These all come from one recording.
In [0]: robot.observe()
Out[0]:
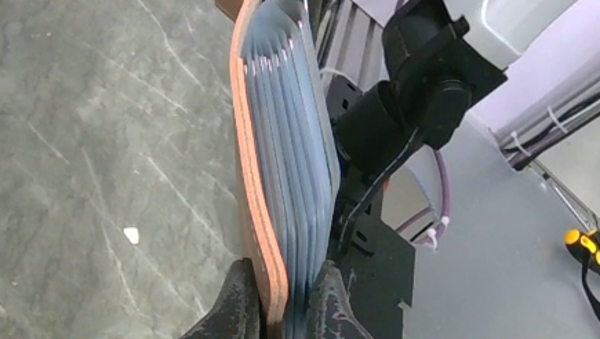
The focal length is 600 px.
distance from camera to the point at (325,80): 0.565 m
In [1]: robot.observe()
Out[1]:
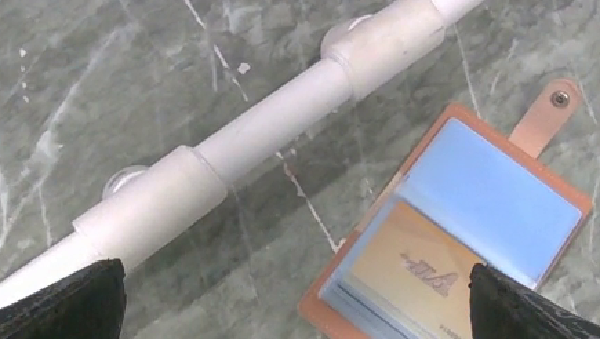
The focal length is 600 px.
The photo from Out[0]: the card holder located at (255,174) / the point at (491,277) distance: 0.486 m
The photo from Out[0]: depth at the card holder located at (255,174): 0.121 m
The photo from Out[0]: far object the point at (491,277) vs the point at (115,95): the point at (491,277)
